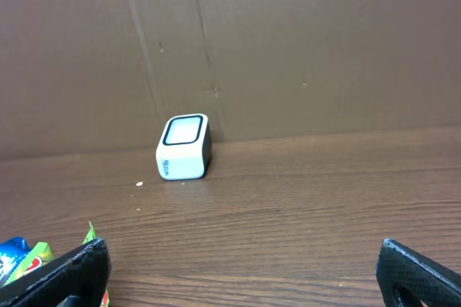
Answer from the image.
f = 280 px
What is the depth value of the white barcode scanner at column 184, row 148? [m]

around 0.501 metres

Looking at this frame, should the TCP go left to align with the white barcode scanner at column 184, row 148?

yes

